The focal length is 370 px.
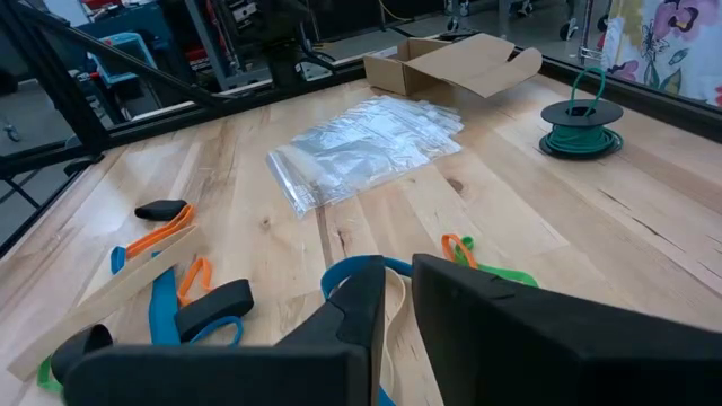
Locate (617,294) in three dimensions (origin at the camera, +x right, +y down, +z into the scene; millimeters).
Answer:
(154, 54, 219)

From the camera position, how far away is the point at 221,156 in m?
0.52

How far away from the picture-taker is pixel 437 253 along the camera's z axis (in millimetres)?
279

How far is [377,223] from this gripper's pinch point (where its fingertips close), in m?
0.21

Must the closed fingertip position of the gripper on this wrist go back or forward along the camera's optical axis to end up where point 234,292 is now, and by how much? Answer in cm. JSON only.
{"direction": "forward", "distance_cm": 15.3}

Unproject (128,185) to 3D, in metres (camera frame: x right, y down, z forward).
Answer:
(-0.330, -0.028, 0.507)

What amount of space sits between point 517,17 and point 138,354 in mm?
4398

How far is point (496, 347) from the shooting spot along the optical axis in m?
0.06

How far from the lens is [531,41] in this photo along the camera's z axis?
2.99m

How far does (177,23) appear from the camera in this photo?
2331 millimetres

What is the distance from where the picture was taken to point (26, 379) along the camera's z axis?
0.838 feet

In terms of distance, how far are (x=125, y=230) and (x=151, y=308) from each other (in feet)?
0.54

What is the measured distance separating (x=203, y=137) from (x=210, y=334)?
43.0 centimetres

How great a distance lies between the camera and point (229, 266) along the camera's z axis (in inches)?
12.50

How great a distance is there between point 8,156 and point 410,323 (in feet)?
2.68

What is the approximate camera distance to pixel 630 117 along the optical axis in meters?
0.38

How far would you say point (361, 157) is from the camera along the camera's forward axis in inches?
16.72

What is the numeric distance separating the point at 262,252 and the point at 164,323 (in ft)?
0.30

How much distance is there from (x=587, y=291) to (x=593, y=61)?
159.0 cm

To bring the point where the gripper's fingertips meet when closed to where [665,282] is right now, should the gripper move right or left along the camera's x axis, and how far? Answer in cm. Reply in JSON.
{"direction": "right", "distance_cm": 17.2}

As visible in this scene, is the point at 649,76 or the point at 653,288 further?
the point at 649,76

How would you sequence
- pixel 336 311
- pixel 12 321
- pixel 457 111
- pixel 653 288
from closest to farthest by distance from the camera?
1. pixel 336 311
2. pixel 653 288
3. pixel 12 321
4. pixel 457 111

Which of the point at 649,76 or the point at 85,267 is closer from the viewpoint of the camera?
the point at 85,267

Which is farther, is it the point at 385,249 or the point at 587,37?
the point at 587,37

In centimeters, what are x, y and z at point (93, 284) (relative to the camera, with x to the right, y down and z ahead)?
(-25.3, 7.4, 33.7)

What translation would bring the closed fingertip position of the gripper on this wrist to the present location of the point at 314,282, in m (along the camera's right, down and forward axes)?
(-0.049, 0.041, 0.172)

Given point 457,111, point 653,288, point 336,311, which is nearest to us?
point 336,311
